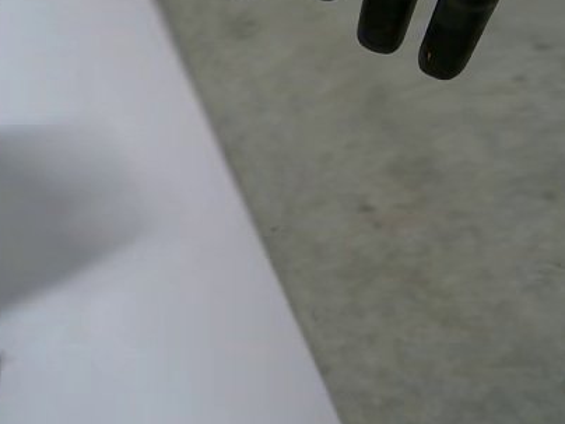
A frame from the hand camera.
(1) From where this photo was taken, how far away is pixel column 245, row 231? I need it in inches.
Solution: 20.5
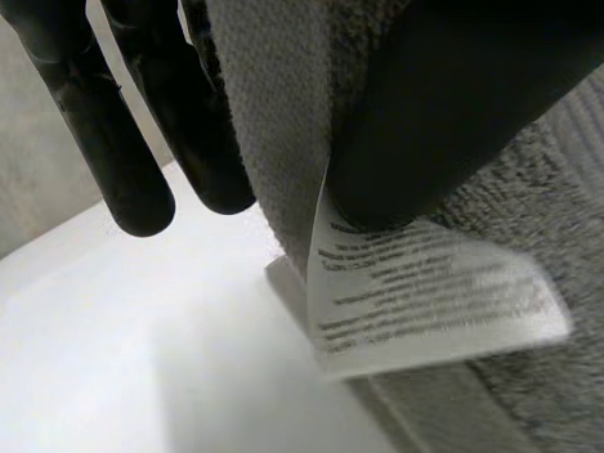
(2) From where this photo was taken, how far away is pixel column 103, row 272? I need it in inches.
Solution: 17.3
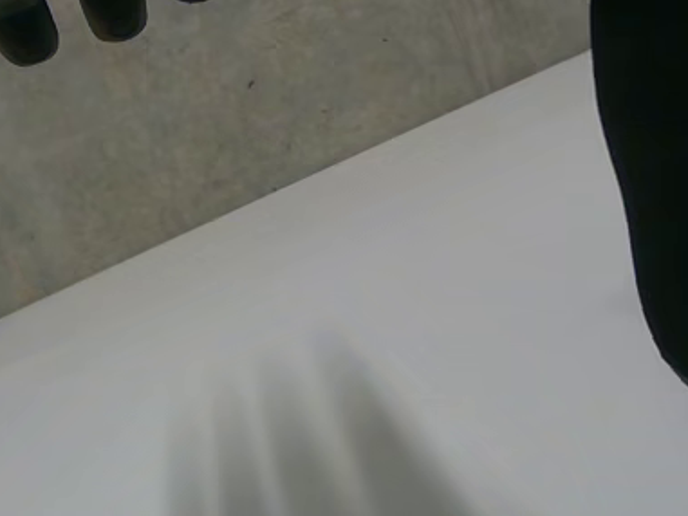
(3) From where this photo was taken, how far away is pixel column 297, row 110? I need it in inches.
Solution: 25.8
